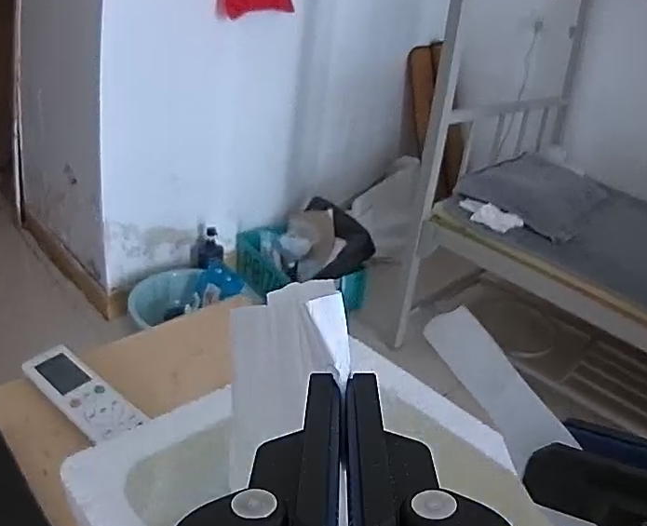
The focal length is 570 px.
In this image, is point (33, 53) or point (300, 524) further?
point (33, 53)

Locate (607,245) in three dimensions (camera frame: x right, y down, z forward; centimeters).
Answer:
(82.7, -4.6, 152.8)

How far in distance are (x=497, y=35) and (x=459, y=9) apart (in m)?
1.028

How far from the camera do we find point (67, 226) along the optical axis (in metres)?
1.846

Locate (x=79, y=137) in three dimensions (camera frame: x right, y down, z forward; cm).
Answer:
(-73.3, -37.0, 158.0)

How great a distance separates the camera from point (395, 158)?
8.253 feet

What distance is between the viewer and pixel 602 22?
1.896 m

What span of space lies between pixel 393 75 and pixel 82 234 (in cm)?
136.1

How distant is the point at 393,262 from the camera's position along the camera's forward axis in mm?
2096

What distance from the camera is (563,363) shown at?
1653 millimetres

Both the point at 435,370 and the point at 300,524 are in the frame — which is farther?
the point at 435,370

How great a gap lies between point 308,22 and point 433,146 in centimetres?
69.0

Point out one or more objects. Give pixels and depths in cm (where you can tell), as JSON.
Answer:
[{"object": "white foam sheet", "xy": [284, 349]}, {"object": "crate", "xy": [267, 268], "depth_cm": 190.8}, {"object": "foam box", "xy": [98, 478], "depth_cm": 21.0}, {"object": "white remote", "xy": [80, 394], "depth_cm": 44.4}, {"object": "blue basin", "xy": [173, 296]}]

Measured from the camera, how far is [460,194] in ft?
5.411

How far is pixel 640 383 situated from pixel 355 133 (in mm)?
1415

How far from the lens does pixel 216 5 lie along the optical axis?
5.039 ft

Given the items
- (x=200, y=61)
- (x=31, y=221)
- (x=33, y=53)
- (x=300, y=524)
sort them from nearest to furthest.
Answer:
1. (x=300, y=524)
2. (x=200, y=61)
3. (x=33, y=53)
4. (x=31, y=221)

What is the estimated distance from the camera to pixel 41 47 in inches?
65.88
